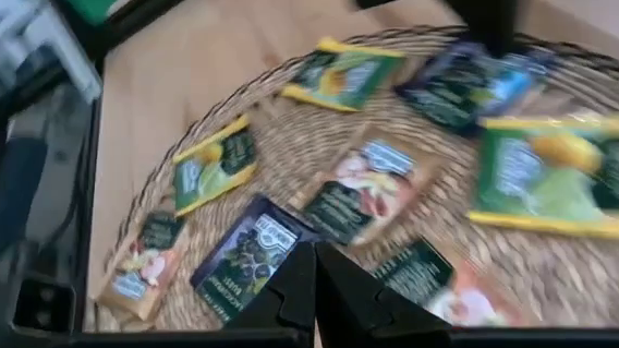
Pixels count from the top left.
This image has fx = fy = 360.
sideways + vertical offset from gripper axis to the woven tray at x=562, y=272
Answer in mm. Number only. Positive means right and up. (109, -27)
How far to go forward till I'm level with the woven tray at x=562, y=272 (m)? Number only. 0.033
